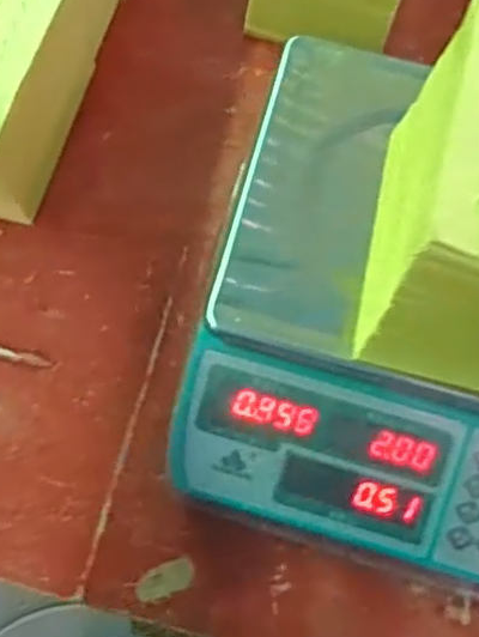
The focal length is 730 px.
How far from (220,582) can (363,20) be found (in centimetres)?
42.4

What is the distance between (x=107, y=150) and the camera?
57.9 centimetres

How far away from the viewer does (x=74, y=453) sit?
1.626 feet

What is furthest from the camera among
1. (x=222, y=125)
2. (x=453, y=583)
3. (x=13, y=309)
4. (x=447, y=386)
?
(x=222, y=125)

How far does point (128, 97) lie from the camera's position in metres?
0.59

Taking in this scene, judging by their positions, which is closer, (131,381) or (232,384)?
(232,384)

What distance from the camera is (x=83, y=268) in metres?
0.54

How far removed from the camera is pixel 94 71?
595 millimetres

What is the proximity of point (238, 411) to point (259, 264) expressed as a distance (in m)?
0.15

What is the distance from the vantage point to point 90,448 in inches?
19.56

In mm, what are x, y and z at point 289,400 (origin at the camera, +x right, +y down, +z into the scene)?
(30, 50, 451)

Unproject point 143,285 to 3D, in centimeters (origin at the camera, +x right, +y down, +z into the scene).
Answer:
(-7.2, -2.5, 54.1)

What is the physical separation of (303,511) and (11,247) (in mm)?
283

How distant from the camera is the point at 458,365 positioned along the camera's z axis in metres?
0.41

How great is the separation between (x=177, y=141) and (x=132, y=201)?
6.6 centimetres

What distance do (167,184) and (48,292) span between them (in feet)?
0.42

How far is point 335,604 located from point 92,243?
30.0cm

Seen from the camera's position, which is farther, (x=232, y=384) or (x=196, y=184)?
(x=196, y=184)

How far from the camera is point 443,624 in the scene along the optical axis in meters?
0.48

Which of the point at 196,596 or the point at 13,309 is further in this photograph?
the point at 13,309

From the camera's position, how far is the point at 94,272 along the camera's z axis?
1.773 feet

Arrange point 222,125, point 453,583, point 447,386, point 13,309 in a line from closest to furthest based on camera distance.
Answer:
point 447,386 < point 453,583 < point 13,309 < point 222,125

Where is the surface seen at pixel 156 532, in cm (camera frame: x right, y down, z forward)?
(-5.5, 14.1, 49.0)
